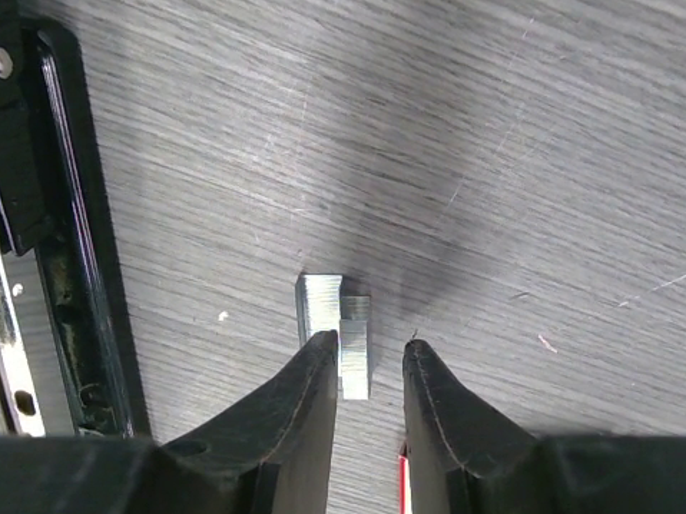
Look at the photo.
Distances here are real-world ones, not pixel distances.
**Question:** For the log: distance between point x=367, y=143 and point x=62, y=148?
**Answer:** Roughly 7.3cm.

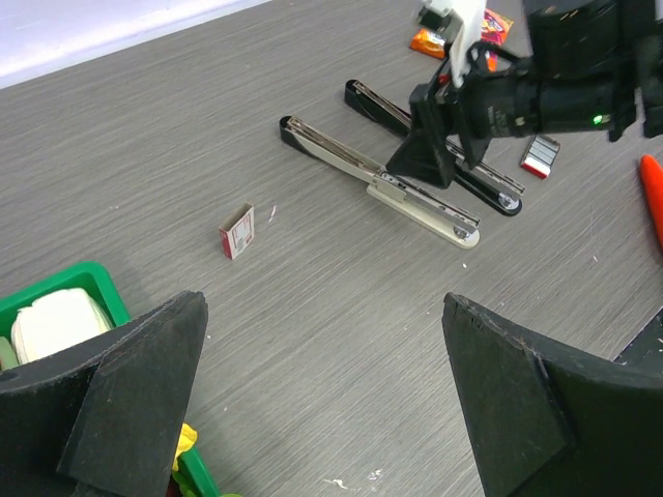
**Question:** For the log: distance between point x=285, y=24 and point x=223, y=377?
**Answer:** Roughly 52.8cm.

